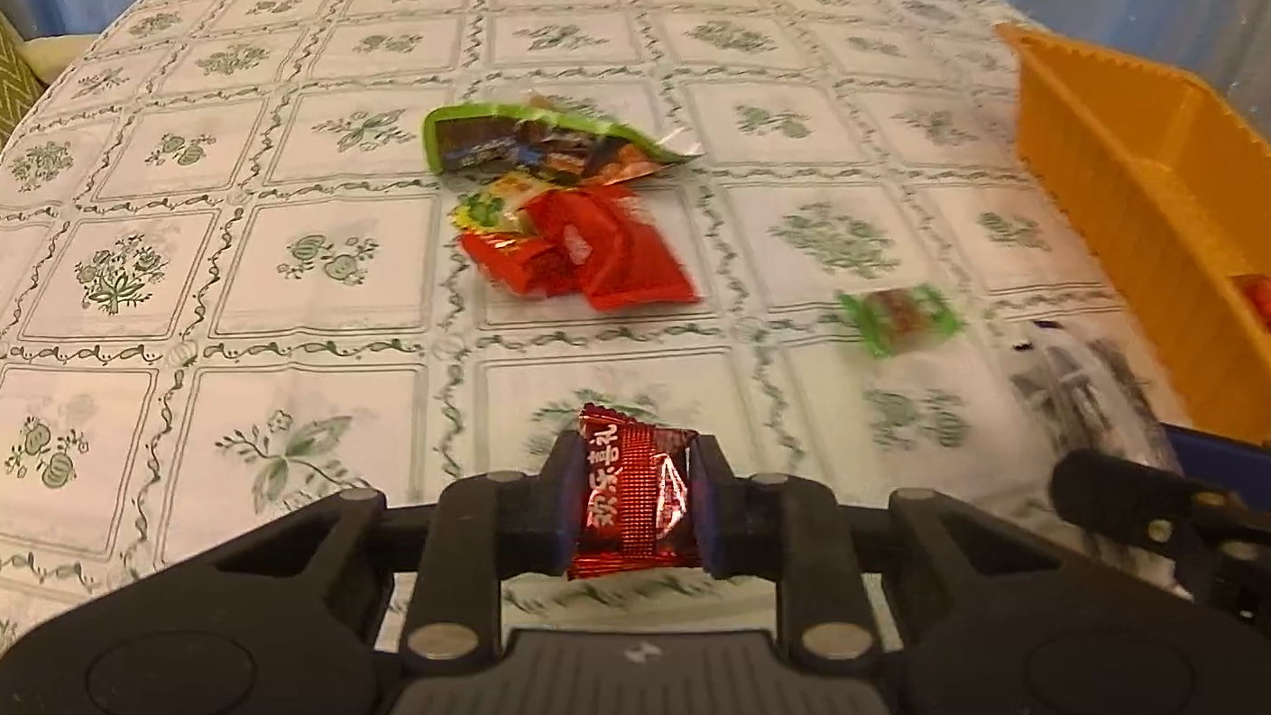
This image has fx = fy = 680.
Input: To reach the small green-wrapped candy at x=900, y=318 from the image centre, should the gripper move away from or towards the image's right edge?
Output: Towards
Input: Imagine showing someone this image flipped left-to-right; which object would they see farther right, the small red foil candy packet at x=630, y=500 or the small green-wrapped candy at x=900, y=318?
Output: The small red foil candy packet
